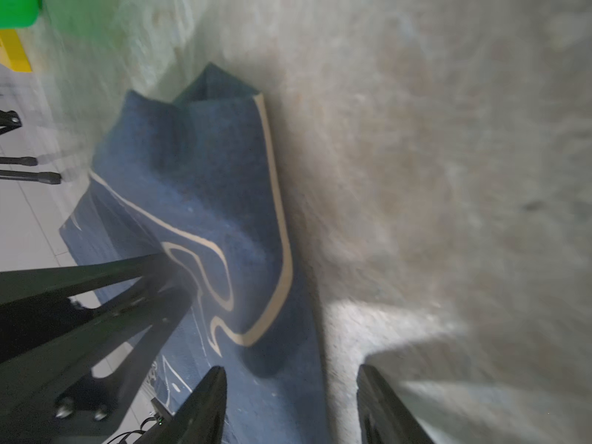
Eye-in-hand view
Seen from the camera, the surface at (483,426) lies at a depth of 70 mm.
The picture puts the surface at (380,111) at a depth of 62 mm.
Measured from the camera, the farther of the surface at (291,303) and the surface at (418,48) is the surface at (291,303).
The straight-line distance between the surface at (492,404) and the surface at (483,426) is 10 mm.
The vector from the surface at (291,303) to the surface at (418,48) has a length of 84 mm.
